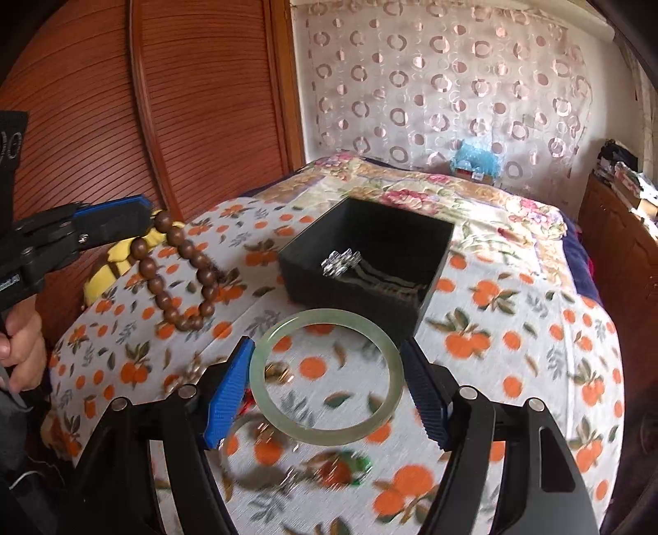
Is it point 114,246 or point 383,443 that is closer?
point 383,443

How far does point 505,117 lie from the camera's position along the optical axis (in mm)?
1197

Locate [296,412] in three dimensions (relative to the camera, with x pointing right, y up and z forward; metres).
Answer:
(-0.023, -0.099, 0.167)

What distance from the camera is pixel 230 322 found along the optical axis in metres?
0.235

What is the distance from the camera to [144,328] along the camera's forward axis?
0.770 feet

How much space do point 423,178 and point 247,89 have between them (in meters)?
0.967

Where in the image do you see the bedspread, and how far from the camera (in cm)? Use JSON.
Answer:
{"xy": [514, 349], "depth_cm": 17.8}

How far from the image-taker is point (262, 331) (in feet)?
0.739

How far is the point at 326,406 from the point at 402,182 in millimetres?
1205

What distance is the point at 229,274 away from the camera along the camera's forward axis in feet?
0.947

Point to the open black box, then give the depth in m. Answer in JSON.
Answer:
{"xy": [369, 263], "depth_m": 0.272}

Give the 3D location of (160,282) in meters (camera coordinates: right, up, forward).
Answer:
(-0.092, -0.003, 0.117)

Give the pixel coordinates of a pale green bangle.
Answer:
(325, 379)

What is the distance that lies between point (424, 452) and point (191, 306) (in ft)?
0.872

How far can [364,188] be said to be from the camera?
1136 millimetres

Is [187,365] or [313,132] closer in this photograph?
[187,365]

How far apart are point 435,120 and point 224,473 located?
2102 mm

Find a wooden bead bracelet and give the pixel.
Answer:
[181, 275]

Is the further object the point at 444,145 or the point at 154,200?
the point at 444,145

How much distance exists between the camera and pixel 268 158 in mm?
1171

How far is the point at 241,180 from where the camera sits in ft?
3.500
